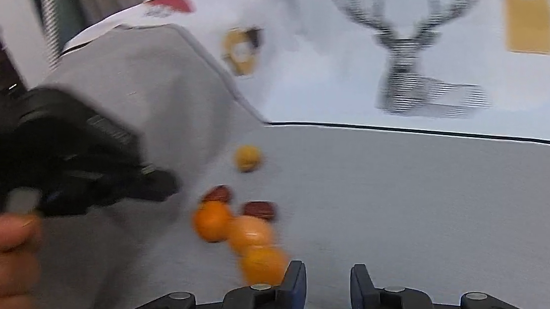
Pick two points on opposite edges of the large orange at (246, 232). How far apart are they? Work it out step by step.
Actual size ≈ 3.7 cm
Opposite edges: (228, 239), (270, 225)
Size in pixels = √((270 − 228)² + (239 − 225)²) = 44 px
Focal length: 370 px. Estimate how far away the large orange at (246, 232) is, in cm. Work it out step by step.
Depth = focal length × actual size / size in pixels = 370 × 3.7 / 44 = 31.1 cm
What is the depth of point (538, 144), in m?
0.323
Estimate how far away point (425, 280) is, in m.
0.258
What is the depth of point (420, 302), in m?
0.093
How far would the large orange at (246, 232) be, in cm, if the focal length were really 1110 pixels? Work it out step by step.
Depth = focal length × actual size / size in pixels = 1110 × 3.7 / 44 = 93.3 cm
